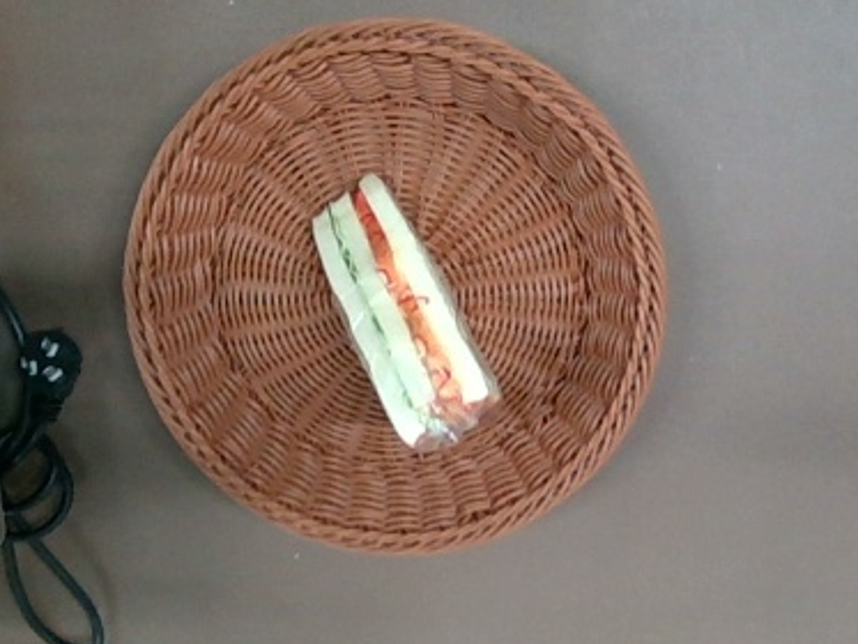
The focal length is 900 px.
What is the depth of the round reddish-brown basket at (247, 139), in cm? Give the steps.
Real size ≈ 29.1 cm
Opposite edges: (123, 287), (665, 287)
Size in the image = 665 − 123 = 542 px
Distance = focal length × real size / size in the image = 900 × 29.1 / 542 = 48.3 cm
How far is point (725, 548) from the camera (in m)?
0.591
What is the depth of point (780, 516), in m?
0.583
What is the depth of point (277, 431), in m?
0.544
